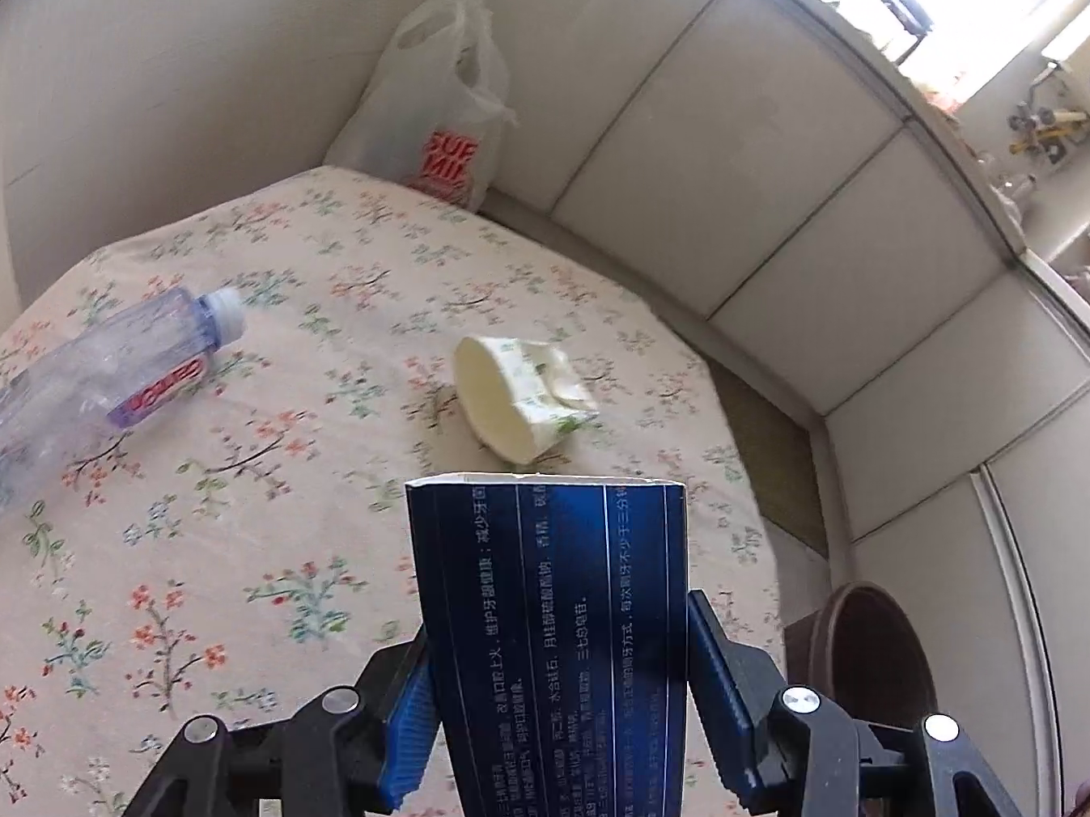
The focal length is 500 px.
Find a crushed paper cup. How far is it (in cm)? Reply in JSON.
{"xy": [517, 396], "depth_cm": 28.3}
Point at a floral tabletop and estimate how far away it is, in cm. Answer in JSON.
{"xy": [176, 594], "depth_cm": 16.8}
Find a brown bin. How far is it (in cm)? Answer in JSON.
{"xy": [880, 659], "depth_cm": 46.7}
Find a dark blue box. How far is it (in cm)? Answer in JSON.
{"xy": [557, 659], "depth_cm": 9.4}
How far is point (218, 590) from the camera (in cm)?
18.2
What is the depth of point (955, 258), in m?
0.737
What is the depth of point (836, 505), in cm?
100.3
